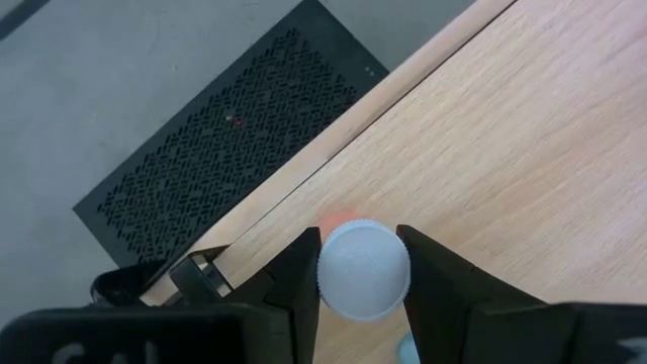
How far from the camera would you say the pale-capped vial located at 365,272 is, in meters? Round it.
0.09 m

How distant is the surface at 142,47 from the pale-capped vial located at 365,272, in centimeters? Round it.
125 cm

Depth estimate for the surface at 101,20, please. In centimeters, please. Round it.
109 cm

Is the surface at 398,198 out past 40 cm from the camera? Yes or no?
no

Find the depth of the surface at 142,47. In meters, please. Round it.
1.06 m

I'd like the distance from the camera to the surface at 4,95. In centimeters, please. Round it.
109 cm

